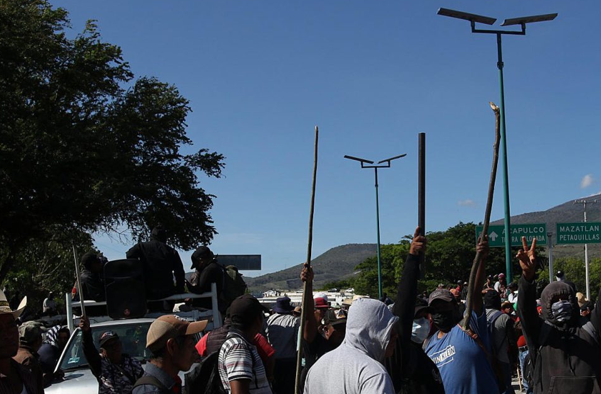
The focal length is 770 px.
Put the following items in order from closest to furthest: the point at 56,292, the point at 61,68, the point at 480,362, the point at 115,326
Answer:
the point at 480,362 < the point at 115,326 < the point at 61,68 < the point at 56,292

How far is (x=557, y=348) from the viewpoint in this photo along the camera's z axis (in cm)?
529

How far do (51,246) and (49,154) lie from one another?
15.1 meters

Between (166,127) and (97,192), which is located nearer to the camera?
(97,192)

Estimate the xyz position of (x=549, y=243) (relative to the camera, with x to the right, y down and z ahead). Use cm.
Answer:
(866, 160, 2614)

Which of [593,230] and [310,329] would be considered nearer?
[310,329]

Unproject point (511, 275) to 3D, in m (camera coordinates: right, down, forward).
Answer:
(5.47, 2.05, 19.54)

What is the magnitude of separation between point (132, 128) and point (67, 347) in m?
25.6

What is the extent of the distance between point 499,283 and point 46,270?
94.5 feet

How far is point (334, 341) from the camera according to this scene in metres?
7.47

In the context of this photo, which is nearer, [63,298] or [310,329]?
[310,329]

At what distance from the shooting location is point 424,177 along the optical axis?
485 cm

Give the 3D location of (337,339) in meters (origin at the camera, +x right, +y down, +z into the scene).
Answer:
(0.36, 1.38, 7.36)

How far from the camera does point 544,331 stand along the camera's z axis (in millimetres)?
5343

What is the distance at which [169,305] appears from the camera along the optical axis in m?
10.6

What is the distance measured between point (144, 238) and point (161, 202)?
1.82 metres

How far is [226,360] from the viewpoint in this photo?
5200 millimetres

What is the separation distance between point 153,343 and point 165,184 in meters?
32.6

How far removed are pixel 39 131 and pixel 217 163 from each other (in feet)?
45.4

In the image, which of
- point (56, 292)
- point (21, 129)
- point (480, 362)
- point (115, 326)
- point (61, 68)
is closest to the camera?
point (480, 362)

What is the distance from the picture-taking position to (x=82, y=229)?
2829 centimetres

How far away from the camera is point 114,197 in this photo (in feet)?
95.7

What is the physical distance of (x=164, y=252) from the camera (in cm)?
1048
